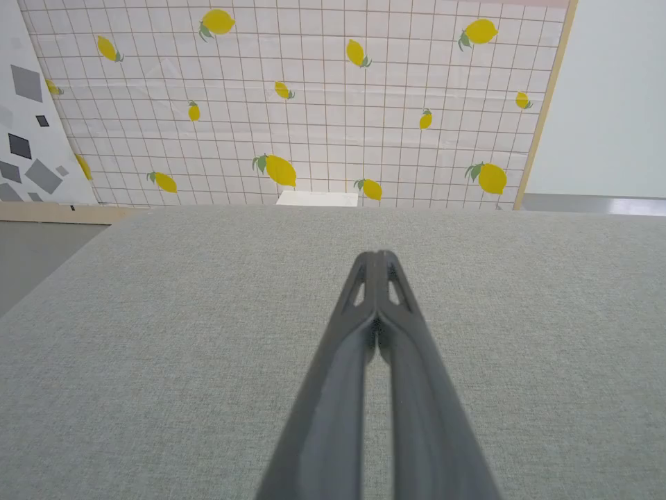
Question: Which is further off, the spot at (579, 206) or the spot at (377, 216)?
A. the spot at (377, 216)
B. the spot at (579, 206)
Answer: B. the spot at (579, 206)

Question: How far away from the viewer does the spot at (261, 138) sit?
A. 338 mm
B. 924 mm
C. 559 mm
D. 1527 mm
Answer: B. 924 mm

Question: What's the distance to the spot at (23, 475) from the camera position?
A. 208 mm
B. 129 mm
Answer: A. 208 mm

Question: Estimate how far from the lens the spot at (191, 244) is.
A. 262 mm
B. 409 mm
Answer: B. 409 mm

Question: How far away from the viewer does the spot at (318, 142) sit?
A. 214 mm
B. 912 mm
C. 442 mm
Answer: B. 912 mm

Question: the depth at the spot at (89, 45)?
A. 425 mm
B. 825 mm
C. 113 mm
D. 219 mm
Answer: B. 825 mm

